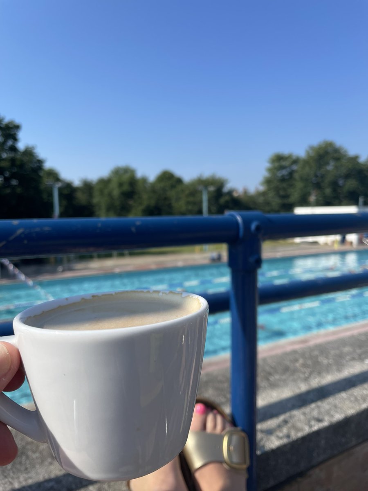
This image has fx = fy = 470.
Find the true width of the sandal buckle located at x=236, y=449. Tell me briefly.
3.3 cm wide.

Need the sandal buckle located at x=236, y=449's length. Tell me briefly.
5.2 cm.

